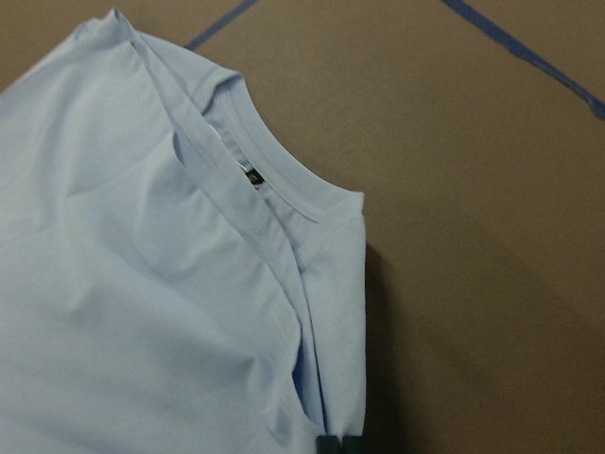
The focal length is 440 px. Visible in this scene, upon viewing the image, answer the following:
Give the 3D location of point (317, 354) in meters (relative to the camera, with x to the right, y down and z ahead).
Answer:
(0.008, 0.077, 0.261)

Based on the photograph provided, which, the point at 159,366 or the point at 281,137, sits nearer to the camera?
the point at 159,366

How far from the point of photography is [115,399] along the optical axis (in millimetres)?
296

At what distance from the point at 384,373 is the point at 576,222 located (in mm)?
147

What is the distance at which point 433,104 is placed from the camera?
1.037 feet

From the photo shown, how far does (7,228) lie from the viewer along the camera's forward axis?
38.2 cm

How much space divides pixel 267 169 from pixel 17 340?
235mm

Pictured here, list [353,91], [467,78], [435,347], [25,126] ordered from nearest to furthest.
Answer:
[435,347] → [467,78] → [353,91] → [25,126]

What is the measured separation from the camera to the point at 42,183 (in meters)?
0.390

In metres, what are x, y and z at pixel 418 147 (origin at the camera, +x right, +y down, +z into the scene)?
(0.081, -0.055, 0.308)

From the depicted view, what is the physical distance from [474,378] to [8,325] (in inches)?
13.59

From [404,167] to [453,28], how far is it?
121 millimetres

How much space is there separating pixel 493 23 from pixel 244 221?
237 mm

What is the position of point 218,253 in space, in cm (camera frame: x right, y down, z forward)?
(-6.2, 2.0, 31.8)

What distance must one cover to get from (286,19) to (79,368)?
0.325 meters

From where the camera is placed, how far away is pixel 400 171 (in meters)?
0.305

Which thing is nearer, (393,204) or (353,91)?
(393,204)

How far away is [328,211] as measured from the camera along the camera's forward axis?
307 millimetres

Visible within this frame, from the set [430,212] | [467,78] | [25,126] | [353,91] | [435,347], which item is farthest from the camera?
[25,126]

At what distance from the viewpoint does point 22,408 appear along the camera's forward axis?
317 mm

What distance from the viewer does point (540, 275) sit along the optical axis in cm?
25.9

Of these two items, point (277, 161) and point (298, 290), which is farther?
point (277, 161)

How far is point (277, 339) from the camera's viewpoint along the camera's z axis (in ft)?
0.912
